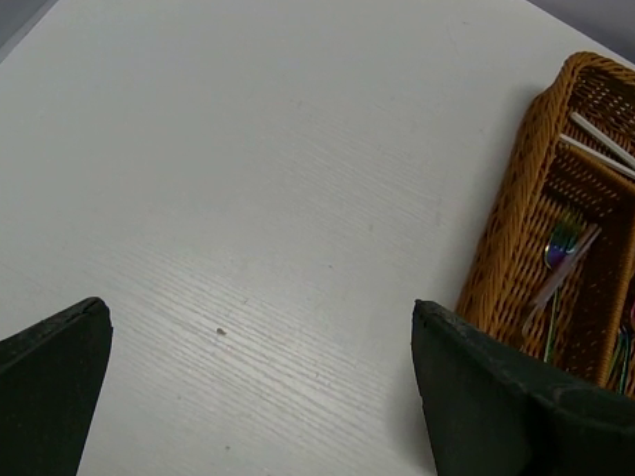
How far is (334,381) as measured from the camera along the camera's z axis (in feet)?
1.31

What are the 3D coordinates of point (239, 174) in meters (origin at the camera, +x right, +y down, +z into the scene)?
(-0.063, -0.051, 0.436)

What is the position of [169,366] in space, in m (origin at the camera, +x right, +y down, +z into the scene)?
(-0.103, 0.089, 0.367)

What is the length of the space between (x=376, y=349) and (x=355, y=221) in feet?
0.35

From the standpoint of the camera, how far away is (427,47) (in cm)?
54.9

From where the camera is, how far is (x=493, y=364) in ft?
0.32

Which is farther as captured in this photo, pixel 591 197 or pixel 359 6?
pixel 359 6

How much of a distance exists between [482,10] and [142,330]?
0.48 meters

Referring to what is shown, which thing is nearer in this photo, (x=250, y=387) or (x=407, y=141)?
(x=250, y=387)

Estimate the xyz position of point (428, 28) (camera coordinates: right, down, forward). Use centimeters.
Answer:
(11.2, -21.2, 56.0)

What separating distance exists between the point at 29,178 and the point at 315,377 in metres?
0.26

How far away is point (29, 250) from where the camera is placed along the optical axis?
0.37 metres

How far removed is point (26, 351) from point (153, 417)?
0.28 m

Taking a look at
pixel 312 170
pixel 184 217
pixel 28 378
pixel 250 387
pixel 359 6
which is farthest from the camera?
pixel 359 6

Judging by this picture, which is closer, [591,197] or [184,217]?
[184,217]

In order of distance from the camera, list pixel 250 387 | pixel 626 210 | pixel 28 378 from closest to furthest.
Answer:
pixel 28 378, pixel 250 387, pixel 626 210

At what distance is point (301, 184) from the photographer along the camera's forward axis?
450 mm

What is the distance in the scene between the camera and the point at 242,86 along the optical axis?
18.44 inches

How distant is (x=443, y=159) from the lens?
504 millimetres

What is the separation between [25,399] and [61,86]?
1.265 feet

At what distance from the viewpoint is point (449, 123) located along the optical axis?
20.55 inches

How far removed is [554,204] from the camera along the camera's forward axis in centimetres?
51.6

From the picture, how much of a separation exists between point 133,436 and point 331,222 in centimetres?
22.0
